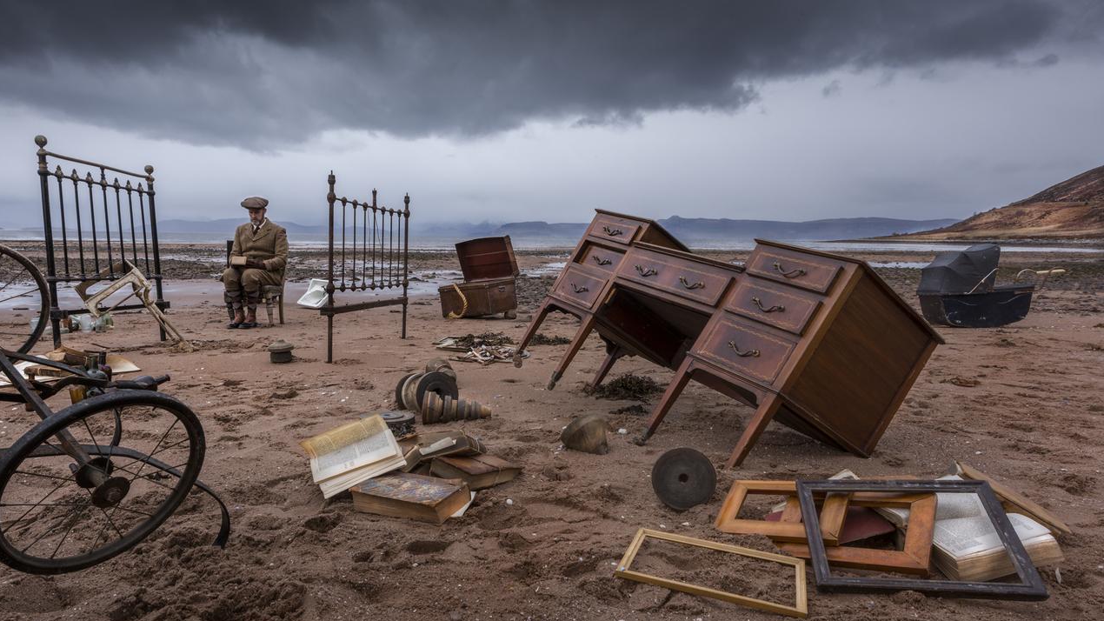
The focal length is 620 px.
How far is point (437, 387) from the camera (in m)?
5.117
